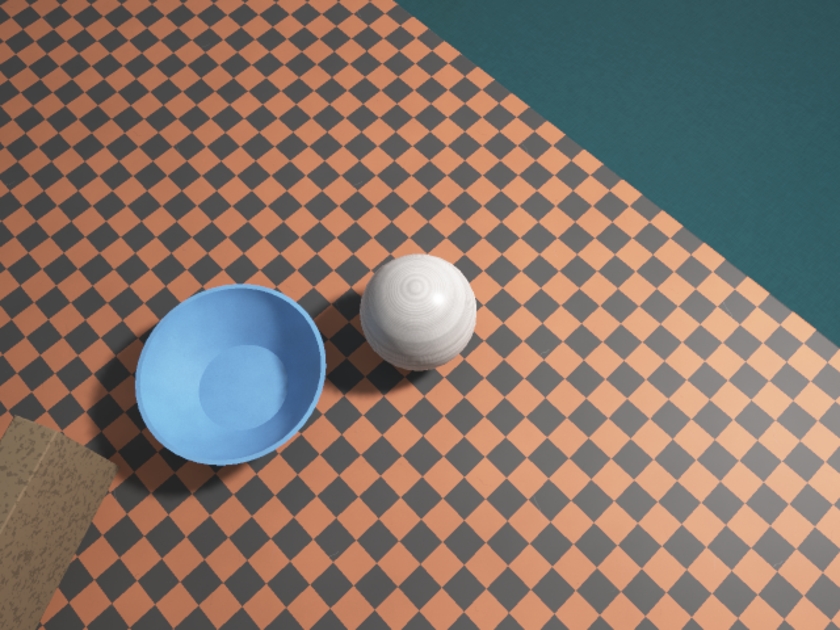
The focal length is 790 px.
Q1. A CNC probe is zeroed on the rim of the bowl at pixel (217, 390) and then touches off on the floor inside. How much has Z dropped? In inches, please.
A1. Roughly 1 inch

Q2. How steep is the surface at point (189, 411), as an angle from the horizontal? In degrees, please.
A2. Roughly 44 deg

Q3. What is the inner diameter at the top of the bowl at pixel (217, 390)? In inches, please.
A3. Roughly 4 inches

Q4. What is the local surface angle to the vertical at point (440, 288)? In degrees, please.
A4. Roughly 66 deg

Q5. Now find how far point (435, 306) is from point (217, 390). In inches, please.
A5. Roughly 6 inches

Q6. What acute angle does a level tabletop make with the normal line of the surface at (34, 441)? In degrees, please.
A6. Roughly 90 deg

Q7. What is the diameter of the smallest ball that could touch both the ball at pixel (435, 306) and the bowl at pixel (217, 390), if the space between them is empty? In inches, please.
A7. Roughly 1 inch

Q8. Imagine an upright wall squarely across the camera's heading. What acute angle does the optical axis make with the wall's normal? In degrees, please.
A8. Roughly 66 deg

